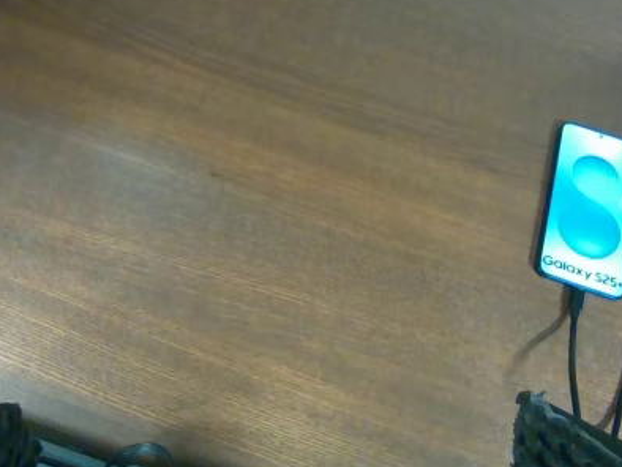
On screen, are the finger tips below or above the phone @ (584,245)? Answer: In the picture, the finger tips are below the phone @ (584,245).
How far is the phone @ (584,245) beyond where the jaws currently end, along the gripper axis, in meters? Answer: Measured along the approach axis, the fingertips are short of the phone @ (584,245) by 0.318 m.
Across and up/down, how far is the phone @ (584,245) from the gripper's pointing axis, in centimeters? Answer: To line the gripper up with the phone @ (584,245) in its own frame, it should move 26.1 cm to the right and 11.5 cm down.
